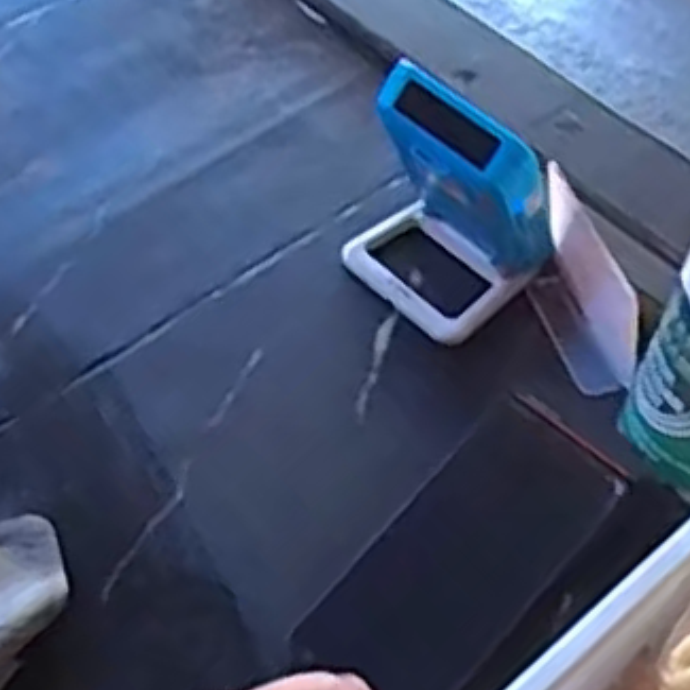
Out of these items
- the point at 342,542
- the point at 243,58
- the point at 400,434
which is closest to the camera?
the point at 342,542

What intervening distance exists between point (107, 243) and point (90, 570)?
220 mm

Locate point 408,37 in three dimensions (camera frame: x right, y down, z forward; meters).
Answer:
(0.046, -0.221, 0.878)

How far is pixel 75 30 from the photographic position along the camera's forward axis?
2.858 ft

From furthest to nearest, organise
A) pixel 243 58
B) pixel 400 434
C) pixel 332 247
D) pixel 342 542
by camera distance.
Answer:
pixel 243 58
pixel 332 247
pixel 400 434
pixel 342 542

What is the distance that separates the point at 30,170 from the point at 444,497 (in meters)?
0.373

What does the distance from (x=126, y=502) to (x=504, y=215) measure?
0.253 meters

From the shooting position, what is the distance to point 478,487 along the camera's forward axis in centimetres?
59.6

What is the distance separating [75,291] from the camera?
714 mm

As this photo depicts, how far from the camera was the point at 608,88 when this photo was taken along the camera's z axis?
91.49 inches

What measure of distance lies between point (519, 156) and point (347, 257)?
0.152m

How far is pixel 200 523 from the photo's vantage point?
0.632 meters

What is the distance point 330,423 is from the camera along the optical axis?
0.664 meters

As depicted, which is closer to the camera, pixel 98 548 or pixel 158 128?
pixel 98 548

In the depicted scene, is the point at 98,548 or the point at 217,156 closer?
the point at 98,548

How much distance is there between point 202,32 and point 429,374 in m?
0.332

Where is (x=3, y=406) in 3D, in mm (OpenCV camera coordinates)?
(-191, 35, 667)

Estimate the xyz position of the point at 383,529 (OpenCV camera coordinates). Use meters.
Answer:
(0.019, 0.092, 0.595)

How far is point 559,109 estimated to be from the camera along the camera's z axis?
0.829 meters

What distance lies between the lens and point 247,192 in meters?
0.779

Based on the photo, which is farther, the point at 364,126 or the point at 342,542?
the point at 364,126

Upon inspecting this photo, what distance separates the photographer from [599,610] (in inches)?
20.33

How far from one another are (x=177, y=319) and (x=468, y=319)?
173 millimetres
